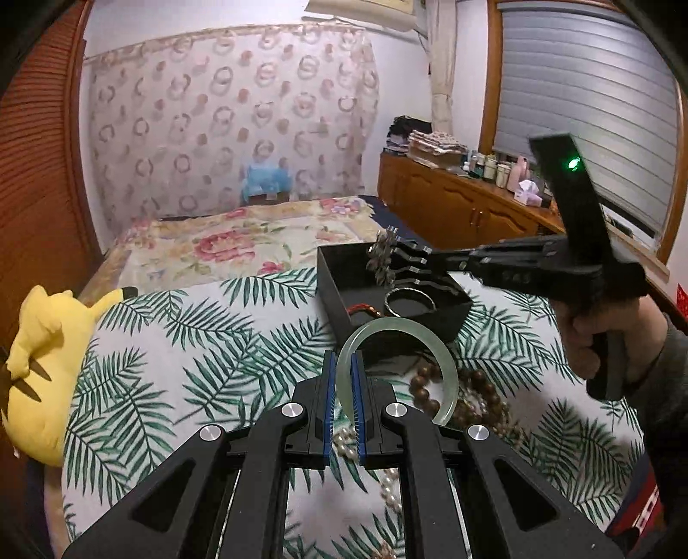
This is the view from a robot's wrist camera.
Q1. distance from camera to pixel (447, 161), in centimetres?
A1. about 154.6 cm

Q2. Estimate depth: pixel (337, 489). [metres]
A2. about 0.149 m

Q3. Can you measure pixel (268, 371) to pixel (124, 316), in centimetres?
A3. about 22.1 cm

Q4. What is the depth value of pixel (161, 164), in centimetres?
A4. about 143.0 cm

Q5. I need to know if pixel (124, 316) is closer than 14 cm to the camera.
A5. no

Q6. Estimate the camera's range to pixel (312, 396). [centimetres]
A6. about 9.0 cm

